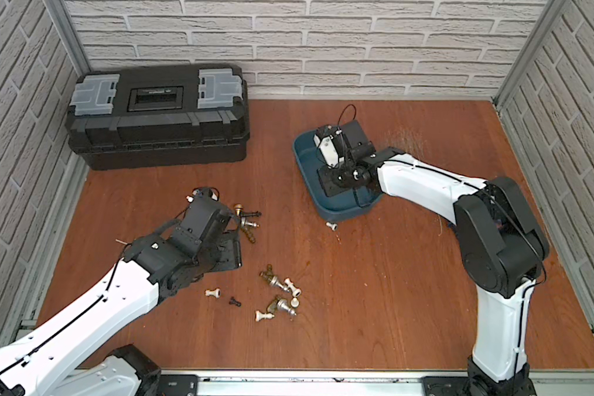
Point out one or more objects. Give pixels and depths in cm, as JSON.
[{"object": "bronze rook piece", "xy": [271, 307], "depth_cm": 85.0}, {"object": "black toolbox grey latches", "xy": [176, 113], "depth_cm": 95.5}]
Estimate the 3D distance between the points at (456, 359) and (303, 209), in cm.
42.4
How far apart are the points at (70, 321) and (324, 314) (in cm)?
52.2
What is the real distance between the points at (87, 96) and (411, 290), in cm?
83.5
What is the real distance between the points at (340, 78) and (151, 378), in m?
0.865
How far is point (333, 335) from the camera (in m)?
0.829
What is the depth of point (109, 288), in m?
0.512
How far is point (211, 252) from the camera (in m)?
0.682
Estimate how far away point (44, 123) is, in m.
1.001
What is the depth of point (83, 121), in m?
0.941
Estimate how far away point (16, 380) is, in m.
0.415
